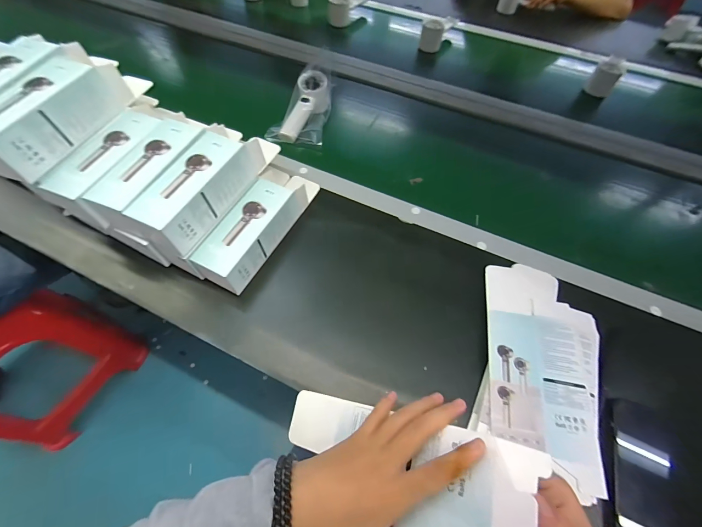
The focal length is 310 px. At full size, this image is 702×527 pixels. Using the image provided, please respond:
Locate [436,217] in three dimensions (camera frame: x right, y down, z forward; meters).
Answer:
(0.142, -0.077, 0.514)

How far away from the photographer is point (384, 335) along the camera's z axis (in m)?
0.463

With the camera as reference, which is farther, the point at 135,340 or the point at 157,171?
the point at 135,340

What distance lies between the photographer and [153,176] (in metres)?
0.388

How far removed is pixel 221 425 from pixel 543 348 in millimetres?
1039

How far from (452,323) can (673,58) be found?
1158 millimetres

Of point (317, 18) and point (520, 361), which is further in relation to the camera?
point (317, 18)

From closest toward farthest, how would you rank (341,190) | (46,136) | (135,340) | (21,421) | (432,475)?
(432,475) < (46,136) < (341,190) < (21,421) < (135,340)

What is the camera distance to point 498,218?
1540mm

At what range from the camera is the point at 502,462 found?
0.704 ft

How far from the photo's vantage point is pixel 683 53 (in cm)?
87.9

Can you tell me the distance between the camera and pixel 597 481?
0.321 metres

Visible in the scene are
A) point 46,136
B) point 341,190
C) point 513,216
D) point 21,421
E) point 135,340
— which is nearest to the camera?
point 46,136

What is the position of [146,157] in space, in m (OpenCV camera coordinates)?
(-0.267, -0.138, 0.403)

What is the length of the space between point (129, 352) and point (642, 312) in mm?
1331

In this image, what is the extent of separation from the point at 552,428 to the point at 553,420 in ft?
0.033

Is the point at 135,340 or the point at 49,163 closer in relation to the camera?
the point at 49,163

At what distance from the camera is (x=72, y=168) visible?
38.7 cm

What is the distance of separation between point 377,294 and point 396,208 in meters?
0.155

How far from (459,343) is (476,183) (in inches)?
52.52

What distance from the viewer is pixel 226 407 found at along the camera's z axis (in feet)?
3.415

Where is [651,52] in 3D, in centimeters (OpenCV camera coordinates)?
(93.4, -65.5, 95.6)

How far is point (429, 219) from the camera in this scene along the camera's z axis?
1.676 feet
